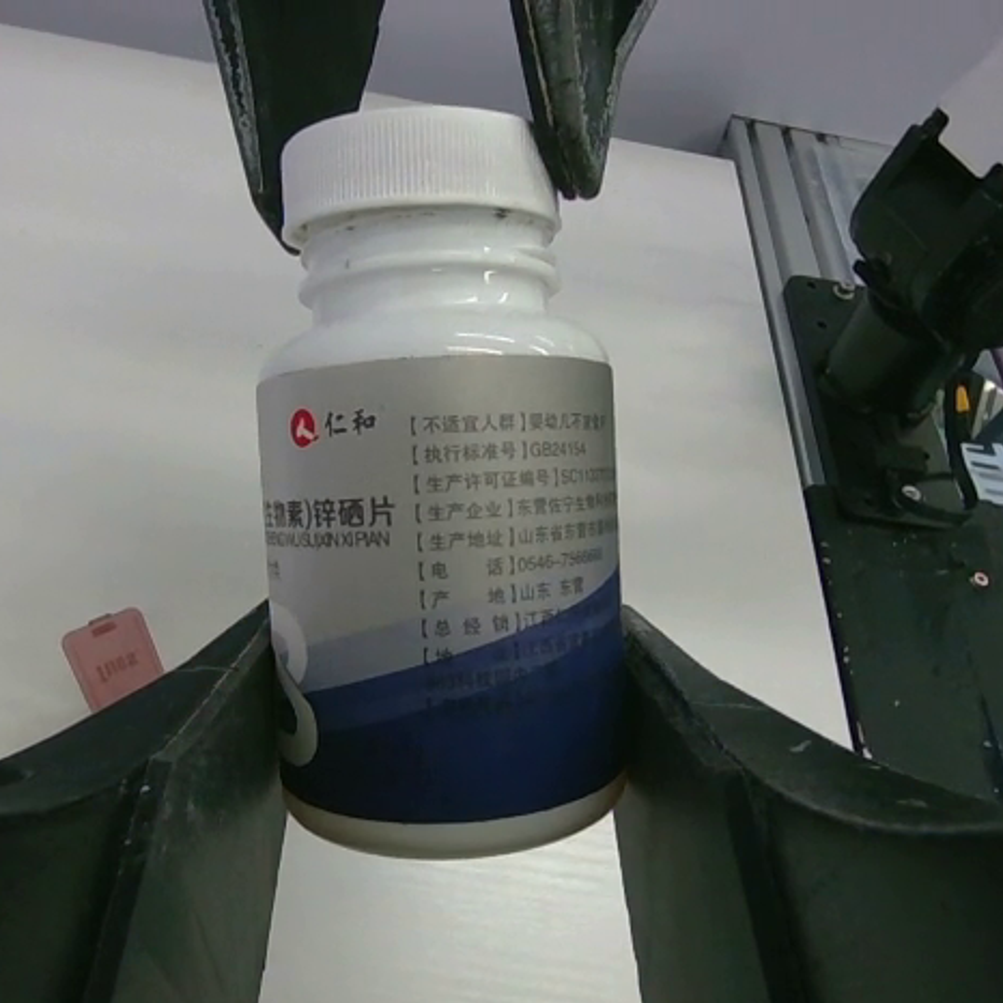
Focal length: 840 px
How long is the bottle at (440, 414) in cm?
8.9 cm
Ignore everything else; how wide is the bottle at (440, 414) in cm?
4.7 cm
